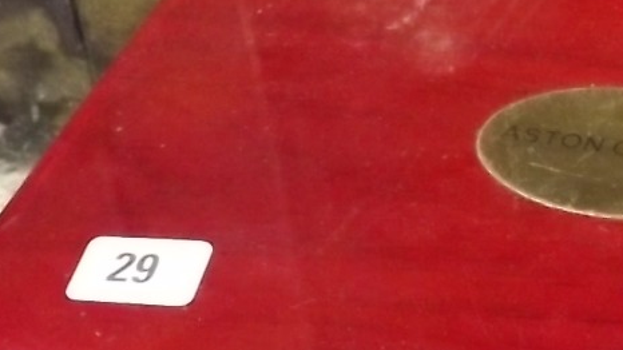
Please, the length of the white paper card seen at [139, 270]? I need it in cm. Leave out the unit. 3.7
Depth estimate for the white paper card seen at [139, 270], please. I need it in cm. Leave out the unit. 71.6
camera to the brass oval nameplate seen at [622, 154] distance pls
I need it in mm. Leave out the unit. 743
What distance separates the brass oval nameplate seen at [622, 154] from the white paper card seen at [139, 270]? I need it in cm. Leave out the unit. 13.2
